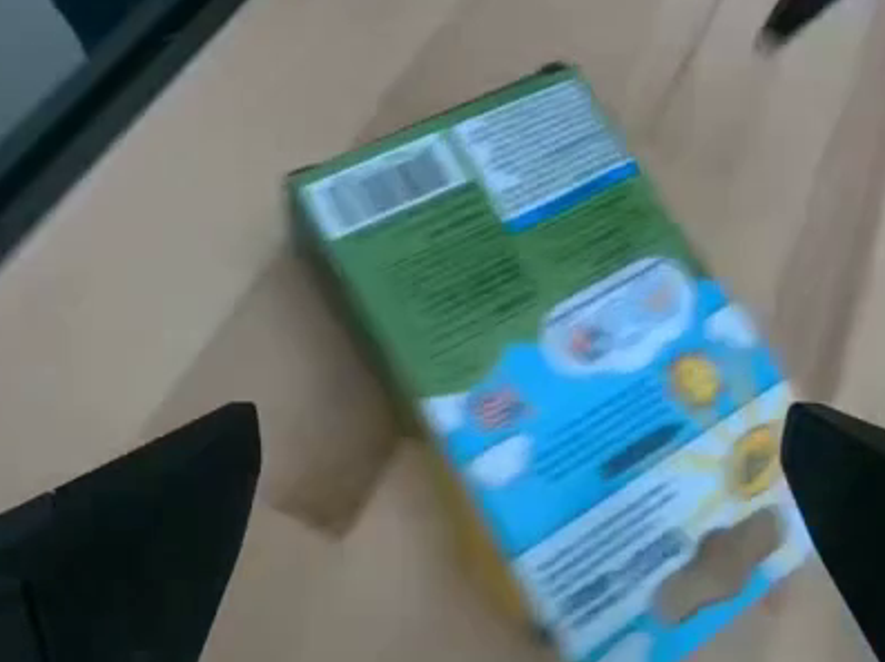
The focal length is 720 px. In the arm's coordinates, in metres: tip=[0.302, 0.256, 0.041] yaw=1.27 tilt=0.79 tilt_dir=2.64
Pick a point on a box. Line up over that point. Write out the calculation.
Box: pixel (585, 377)
Going straight down, the gripper lands at: (483, 460)
Gap right in the image: about 0.021 m
Gap up in the image: about 0.017 m
Image right, in the arm's axes = (cos(yaw), sin(yaw)) = (cos(1.27), sin(1.27)) = (0.296, 0.955)
Image up, in the arm's axes = (-sin(yaw), cos(yaw)) = (-0.955, 0.296)
Move = gap right * image right + gap up * image up = 0.021 * (0.296, 0.955) + 0.017 * (-0.955, 0.296) = (-0.010, 0.025) m
New position = tip + move = (0.302, 0.256) + (-0.010, 0.025) = (0.292, 0.281) m
Distance to move = sqrt((-0.010)^2 + 0.025^2) = 0.027 m
Lined up before moving (within 0.02 m)? 0.027 >= 0.02, so no
